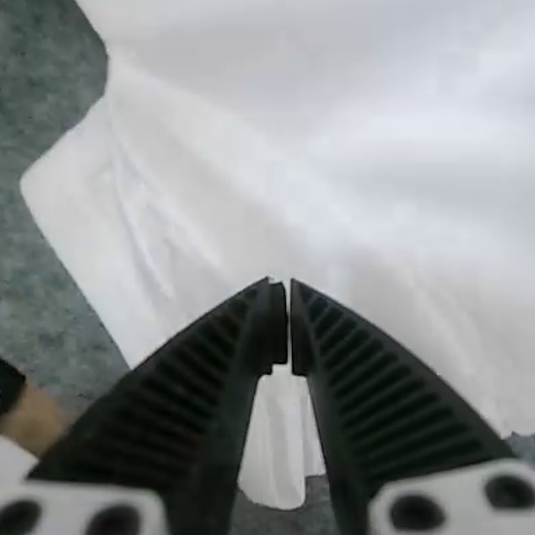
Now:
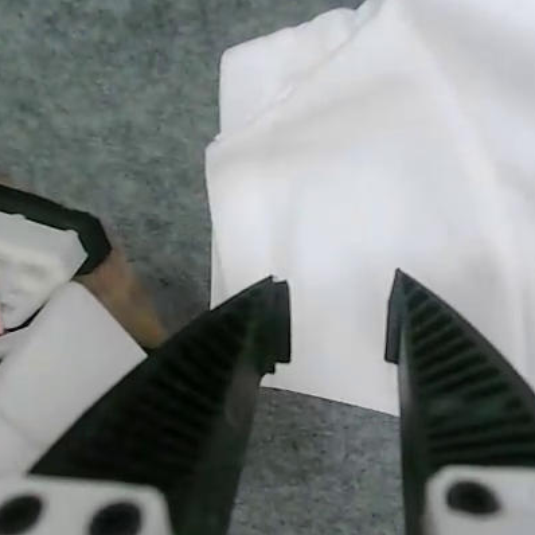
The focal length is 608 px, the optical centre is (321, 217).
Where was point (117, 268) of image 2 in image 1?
[35, 396]
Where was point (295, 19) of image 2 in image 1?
[93, 87]
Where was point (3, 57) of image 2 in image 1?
out of view
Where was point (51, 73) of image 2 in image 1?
out of view
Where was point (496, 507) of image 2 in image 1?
on the gripper
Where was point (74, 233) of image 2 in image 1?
out of view
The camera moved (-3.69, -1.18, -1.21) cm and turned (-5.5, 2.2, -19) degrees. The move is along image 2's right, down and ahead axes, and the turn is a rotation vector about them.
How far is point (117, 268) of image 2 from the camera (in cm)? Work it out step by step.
In image 1: (35, 396)
Lens distortion: small
With the camera's turn undone = (35, 396) rotated by (5.5, -2.2, 19) degrees = (-23, 232)
Parallax in x = -23 - 117 = -140 px
Pixels from centre = -23 - 321 = -344 px
Depth = (focal length · move right - pixels from centre · move ahead) / parallax = (608 · (-3.69) - (-344) · (-1.21)) / (-140) = (-2243.52 - 416.24) / (-140) = -2659.76 / (-140) = 19.0 cm
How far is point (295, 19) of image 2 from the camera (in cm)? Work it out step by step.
In image 1: (93, 87)
Lens distortion: small
With the camera's turn undone = (93, 87) rotated by (5.5, -2.2, 19) degrees = (126, -52)
Parallax in x = 126 - 295 = -169 px
Pixels from centre = 126 - 321 = -195 px
Depth = (focal length · move right - pixels from centre · move ahead) / parallax = (608 · (-3.69) - (-195) · (-1.21)) / (-169) = (-2243.52 - 235.95) / (-169) = -2479.47 / (-169) = 14.7 cm
